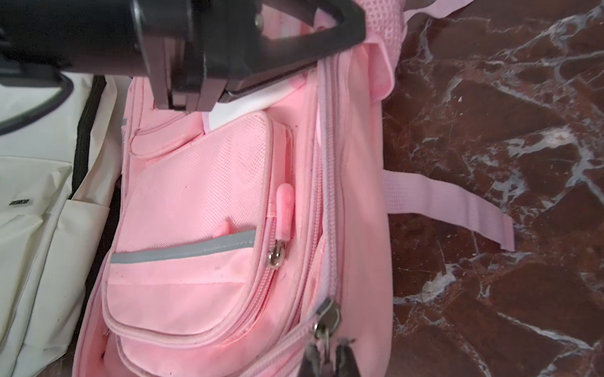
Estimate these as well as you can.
**Question:** depth from camera for the spot at pixel (234, 116)
Use millimeters.
**Answer:** Around 179 mm

**Question:** From the spot at pixel (52, 168), how far is the spot at pixel (234, 116) (millimeters)?
**Answer:** Around 346 mm

**Question:** What's the distance from my viewpoint to the spot at pixel (599, 338) (millimeters)?
**Answer:** Around 179 mm

